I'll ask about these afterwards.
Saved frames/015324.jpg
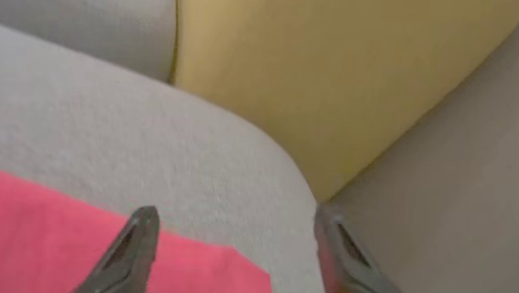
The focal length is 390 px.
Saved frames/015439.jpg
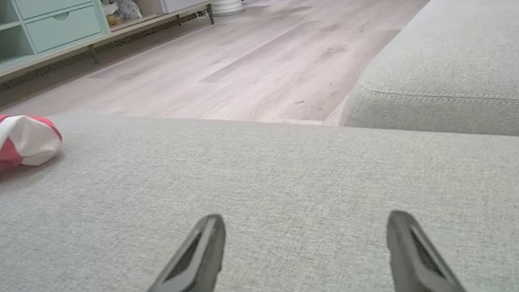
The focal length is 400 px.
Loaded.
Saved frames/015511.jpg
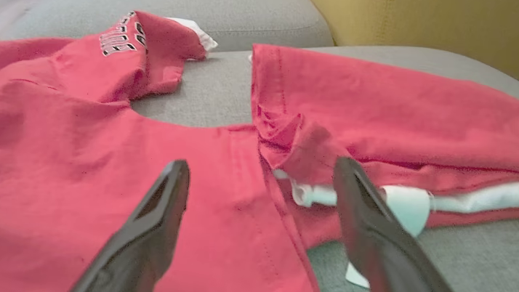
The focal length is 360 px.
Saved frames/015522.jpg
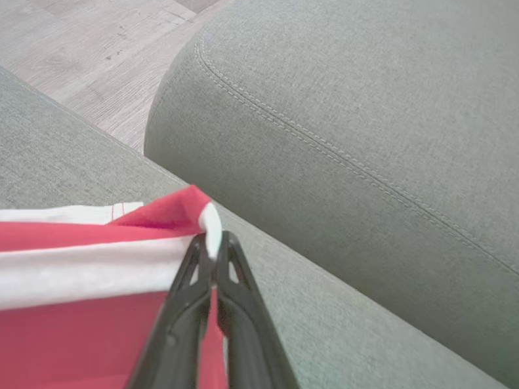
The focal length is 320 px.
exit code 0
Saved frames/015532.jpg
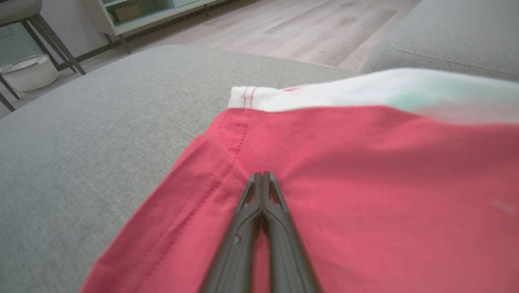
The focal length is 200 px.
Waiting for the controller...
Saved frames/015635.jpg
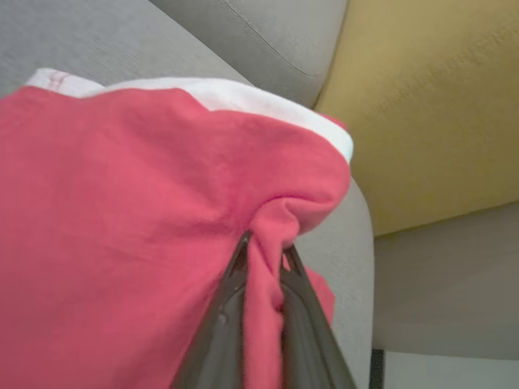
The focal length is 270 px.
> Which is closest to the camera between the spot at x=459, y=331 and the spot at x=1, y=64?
the spot at x=1, y=64
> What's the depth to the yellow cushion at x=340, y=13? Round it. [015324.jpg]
16in
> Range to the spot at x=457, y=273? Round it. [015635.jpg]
18in
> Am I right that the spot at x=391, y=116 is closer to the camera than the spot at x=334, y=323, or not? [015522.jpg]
no
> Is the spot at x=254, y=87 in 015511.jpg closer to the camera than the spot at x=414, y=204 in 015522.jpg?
yes
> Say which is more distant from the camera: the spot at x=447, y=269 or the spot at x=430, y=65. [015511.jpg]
the spot at x=430, y=65
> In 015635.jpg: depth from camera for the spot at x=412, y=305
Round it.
19in
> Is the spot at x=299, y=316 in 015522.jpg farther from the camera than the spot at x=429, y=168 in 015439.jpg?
no
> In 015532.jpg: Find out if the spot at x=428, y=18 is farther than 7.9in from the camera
yes
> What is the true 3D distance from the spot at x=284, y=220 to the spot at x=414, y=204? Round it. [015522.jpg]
5in
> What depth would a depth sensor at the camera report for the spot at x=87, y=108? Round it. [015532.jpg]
9in
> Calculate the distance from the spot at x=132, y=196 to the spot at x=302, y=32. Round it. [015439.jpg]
90in
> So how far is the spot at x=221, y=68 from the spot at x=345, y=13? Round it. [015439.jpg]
47in
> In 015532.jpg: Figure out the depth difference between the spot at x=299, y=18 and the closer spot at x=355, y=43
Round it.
20in
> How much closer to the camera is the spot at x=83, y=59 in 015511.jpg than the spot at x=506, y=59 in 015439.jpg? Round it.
8in
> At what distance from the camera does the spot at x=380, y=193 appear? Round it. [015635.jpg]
19in
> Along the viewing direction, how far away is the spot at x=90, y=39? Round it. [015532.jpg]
65in
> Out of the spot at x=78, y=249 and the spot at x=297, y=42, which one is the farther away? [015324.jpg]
the spot at x=297, y=42
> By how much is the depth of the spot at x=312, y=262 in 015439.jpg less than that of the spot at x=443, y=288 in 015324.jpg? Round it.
12in
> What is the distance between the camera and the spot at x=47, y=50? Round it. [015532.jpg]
58in
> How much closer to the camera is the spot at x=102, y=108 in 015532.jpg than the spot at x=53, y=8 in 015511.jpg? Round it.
14in
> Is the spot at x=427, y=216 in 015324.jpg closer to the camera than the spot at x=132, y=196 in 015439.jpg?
no
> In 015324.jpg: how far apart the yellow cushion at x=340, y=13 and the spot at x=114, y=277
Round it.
15in
